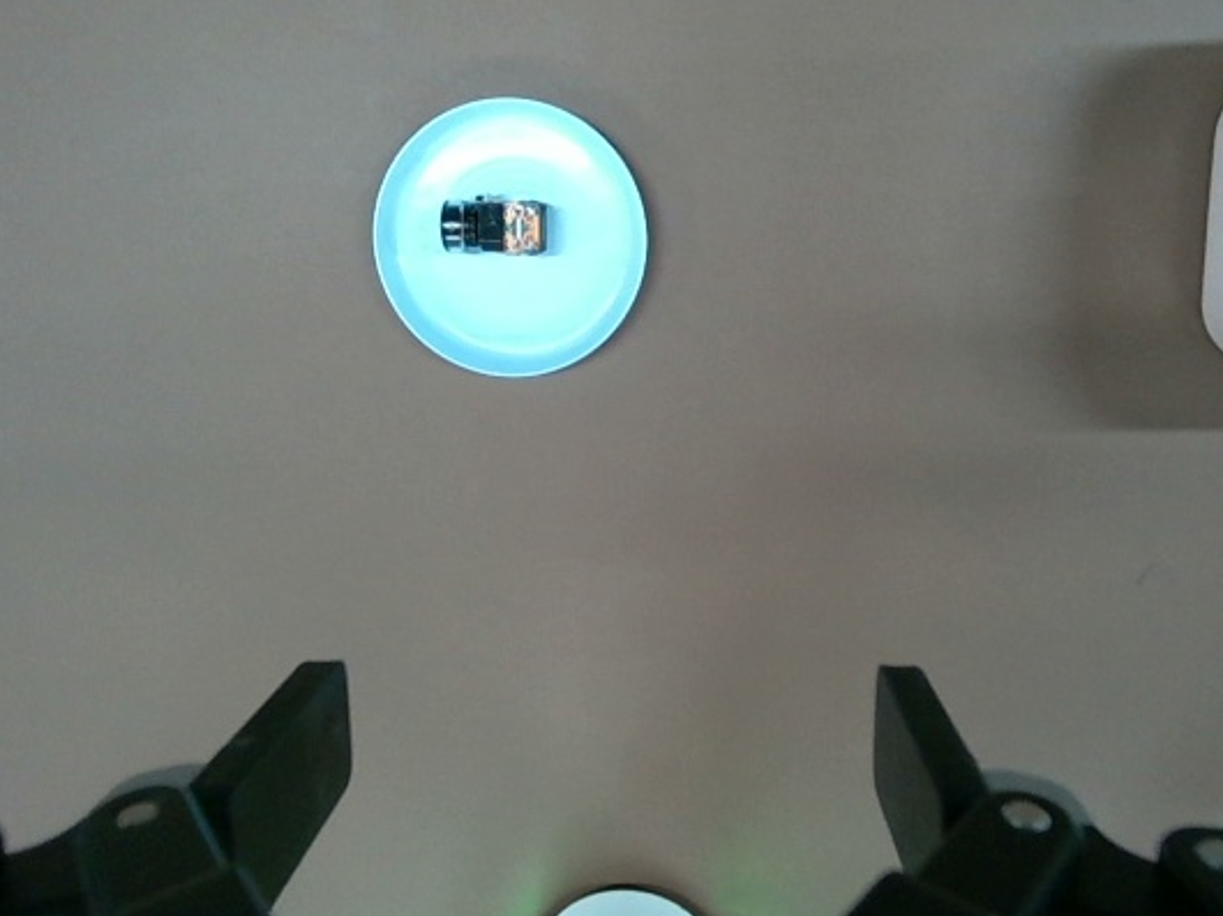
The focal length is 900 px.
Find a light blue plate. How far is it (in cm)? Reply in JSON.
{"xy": [501, 314], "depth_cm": 62.1}
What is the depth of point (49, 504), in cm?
66.8
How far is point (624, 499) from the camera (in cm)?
64.6
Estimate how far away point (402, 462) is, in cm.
64.9
